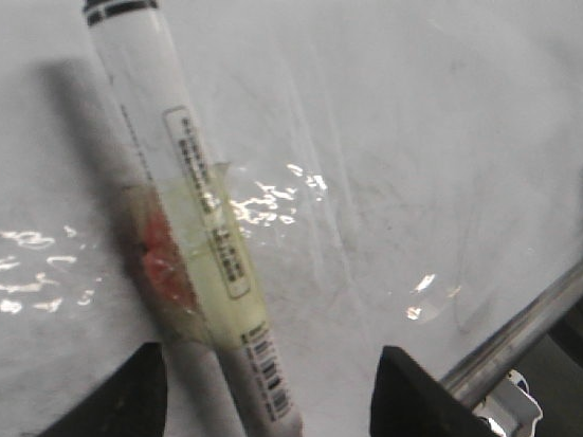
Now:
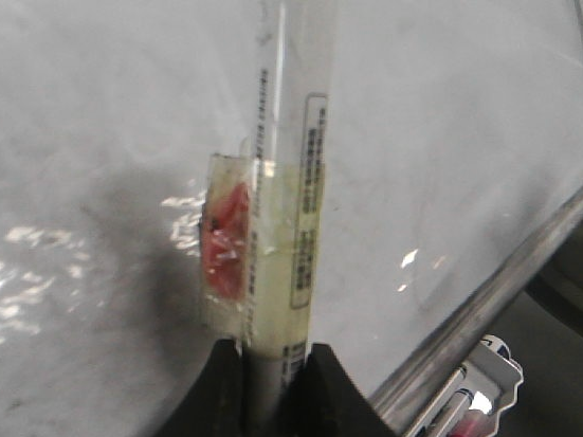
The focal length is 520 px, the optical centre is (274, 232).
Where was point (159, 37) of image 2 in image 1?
[255, 63]
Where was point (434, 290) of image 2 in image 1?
[472, 314]
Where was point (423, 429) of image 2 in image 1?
out of view
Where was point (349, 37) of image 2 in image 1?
[412, 72]
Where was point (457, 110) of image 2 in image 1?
[503, 147]
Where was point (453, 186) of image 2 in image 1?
[495, 218]
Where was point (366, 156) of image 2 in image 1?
[419, 182]
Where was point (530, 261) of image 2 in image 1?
[563, 298]
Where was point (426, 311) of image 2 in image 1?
[464, 334]
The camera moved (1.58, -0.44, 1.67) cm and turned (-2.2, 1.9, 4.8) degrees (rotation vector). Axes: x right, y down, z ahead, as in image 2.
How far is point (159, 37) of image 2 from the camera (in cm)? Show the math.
In image 1: (255, 63)
Lens distortion: small
With the camera's turn undone = (255, 63) rotated by (2.2, -1.9, -4.8) degrees = (222, 43)
Shift in x = 222 - 159 = 63 px
Pixels from centre = 222 - 274 = -52 px
Depth = (focal length * move right - pixels from centre * move ahead) / shift = (520 * 1.58 - (-52) * 1.67) / 63 = (821.6 - (-86.84)) / 63 = 908.44 / 63 = 14.4 cm
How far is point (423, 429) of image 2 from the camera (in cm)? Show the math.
In image 1: out of view, so can't triangulate
Depth by eye ~ 39.7 cm
